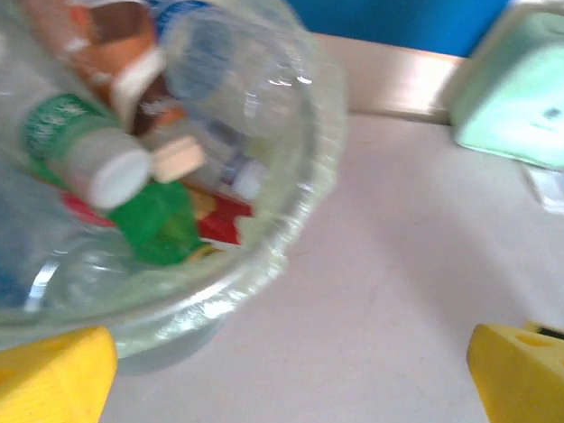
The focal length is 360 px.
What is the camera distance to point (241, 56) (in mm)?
242

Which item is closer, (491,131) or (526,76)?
(526,76)

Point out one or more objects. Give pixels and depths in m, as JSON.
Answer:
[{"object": "blurred bin", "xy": [318, 150], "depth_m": 0.208}, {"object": "mint-green case", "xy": [526, 96], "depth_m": 0.567}, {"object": "plastic bottles", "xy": [120, 170], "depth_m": 0.173}]

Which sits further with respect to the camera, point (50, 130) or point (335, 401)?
point (335, 401)

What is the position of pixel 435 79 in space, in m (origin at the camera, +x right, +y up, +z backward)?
(0.284, 0.244, -0.651)

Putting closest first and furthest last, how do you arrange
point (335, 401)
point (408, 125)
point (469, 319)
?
point (335, 401), point (469, 319), point (408, 125)

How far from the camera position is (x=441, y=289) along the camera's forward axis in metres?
0.507

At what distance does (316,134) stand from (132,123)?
104mm

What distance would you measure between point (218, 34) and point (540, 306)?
58.4 centimetres

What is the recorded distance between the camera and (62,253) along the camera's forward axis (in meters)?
0.186

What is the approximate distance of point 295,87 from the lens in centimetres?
23.7

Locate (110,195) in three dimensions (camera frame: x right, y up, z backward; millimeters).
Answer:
(-86, 8, -179)

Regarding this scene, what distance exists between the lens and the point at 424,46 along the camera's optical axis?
1.938 ft

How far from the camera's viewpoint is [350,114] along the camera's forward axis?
67.0cm

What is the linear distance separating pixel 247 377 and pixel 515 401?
1.189ft

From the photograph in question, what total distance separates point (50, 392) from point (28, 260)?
13.7cm

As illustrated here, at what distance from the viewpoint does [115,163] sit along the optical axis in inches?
6.68

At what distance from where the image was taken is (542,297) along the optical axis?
53.7cm
